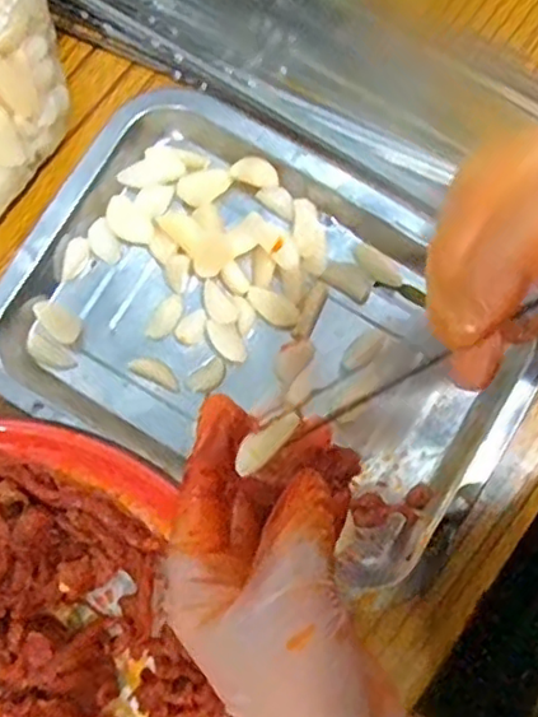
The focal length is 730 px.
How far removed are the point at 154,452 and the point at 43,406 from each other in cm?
5.9

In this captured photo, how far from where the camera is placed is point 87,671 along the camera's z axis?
32.7cm

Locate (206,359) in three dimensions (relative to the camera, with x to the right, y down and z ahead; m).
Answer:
(-0.032, 0.001, 0.372)

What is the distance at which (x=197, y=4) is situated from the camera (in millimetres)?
419

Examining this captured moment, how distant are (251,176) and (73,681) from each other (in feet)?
0.849

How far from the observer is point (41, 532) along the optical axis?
34.2 cm

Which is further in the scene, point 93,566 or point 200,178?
point 200,178

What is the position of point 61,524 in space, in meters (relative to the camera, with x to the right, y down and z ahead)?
(-0.100, 0.080, 0.348)

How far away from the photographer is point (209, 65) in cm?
41.1

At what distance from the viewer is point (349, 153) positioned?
40.1cm

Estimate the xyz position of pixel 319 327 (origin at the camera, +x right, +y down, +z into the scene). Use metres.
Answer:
(0.027, -0.016, 0.381)

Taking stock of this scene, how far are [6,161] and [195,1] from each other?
146 mm

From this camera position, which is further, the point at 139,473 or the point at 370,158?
the point at 370,158

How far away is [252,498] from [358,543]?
8.7 centimetres

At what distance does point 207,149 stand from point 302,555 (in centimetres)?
23.5

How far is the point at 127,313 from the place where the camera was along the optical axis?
38.1 centimetres

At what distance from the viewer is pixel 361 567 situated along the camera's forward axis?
346mm

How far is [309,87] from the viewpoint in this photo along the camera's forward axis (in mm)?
413

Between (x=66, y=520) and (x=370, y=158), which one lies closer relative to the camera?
(x=66, y=520)

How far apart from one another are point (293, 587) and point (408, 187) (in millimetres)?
240

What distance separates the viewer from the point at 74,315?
0.380 metres
